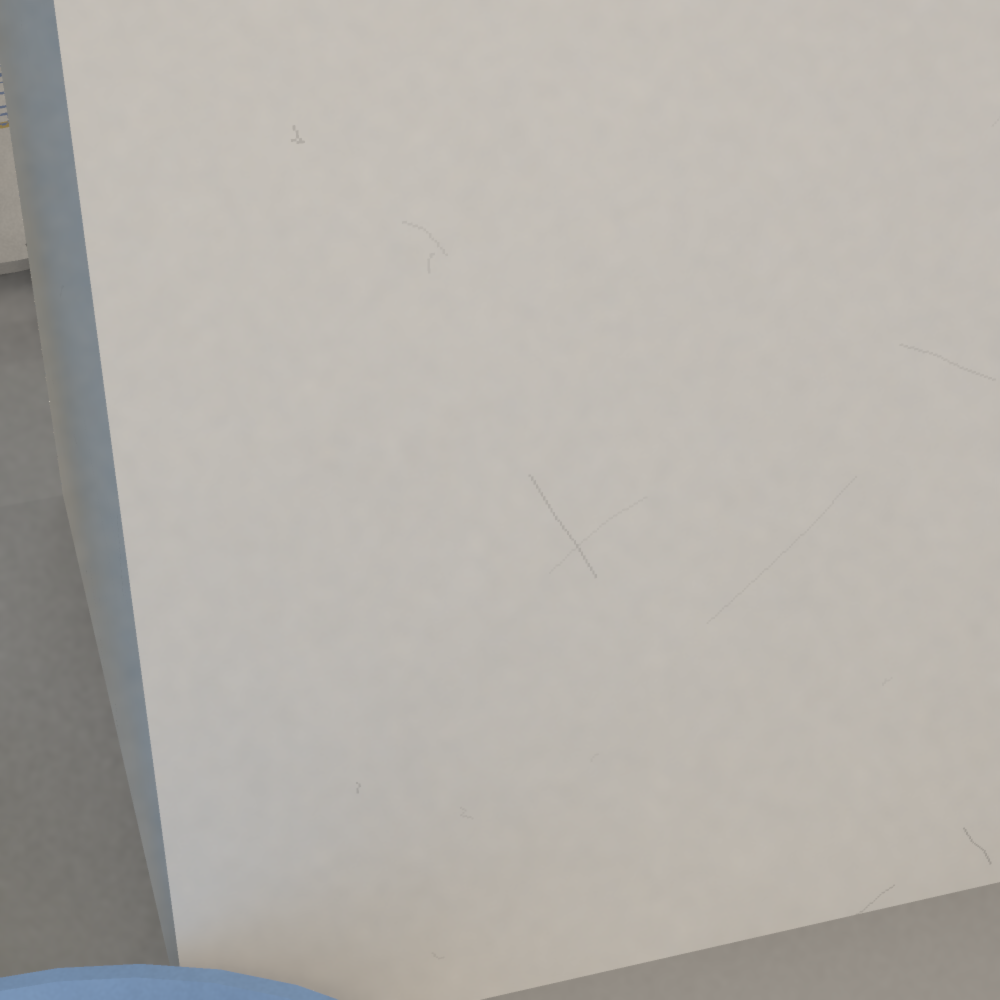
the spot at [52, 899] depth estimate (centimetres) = 35.5
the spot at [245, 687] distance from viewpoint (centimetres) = 28.9
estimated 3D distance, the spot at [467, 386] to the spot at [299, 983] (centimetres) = 10.4
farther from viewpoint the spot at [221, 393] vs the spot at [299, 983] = spot at [299, 983]
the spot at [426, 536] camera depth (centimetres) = 28.6
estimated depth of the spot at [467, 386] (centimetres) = 27.7
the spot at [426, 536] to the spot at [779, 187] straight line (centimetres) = 7.0
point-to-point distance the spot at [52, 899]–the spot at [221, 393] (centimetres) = 13.0
